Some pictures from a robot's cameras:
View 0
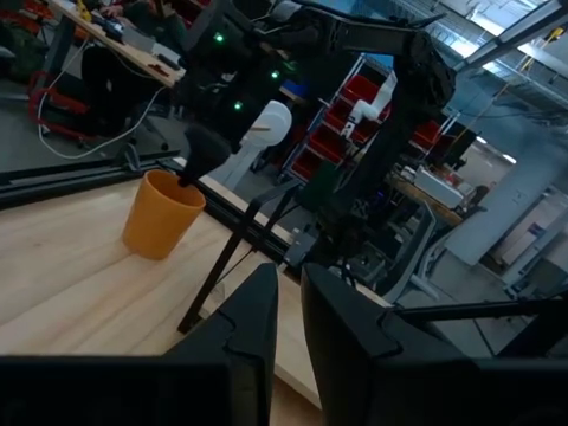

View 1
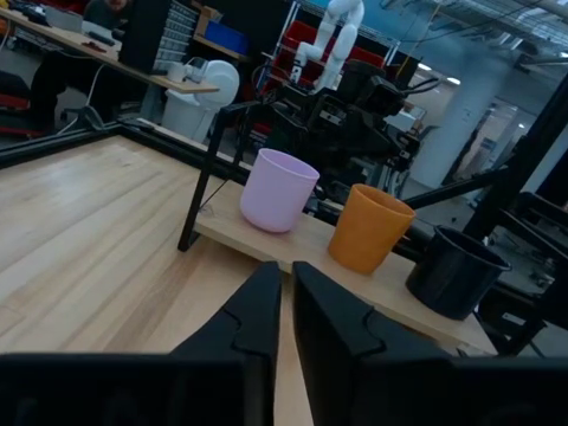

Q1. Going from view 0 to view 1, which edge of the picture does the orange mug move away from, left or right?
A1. left

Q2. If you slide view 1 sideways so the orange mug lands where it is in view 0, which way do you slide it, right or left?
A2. left

